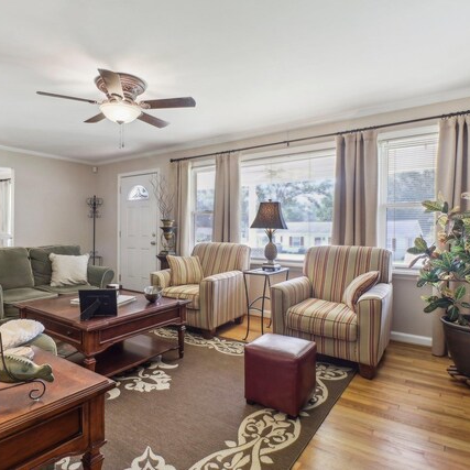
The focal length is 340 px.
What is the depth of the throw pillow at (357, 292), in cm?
278.7
